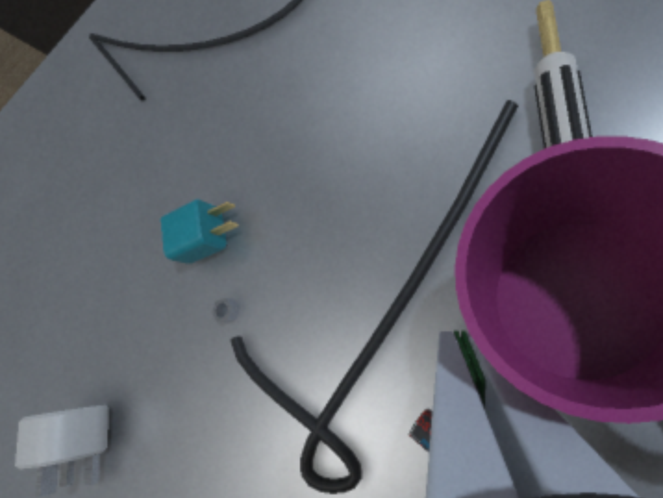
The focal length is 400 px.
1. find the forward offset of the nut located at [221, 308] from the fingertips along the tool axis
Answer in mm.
About 58 mm.
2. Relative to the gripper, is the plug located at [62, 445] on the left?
Yes.
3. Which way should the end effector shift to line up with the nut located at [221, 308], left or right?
Left.
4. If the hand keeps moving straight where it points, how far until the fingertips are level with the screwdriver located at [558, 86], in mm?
About 25 mm.
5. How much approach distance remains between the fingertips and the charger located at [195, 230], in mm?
About 63 mm.
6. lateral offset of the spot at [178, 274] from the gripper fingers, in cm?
Left: 16.5 cm.
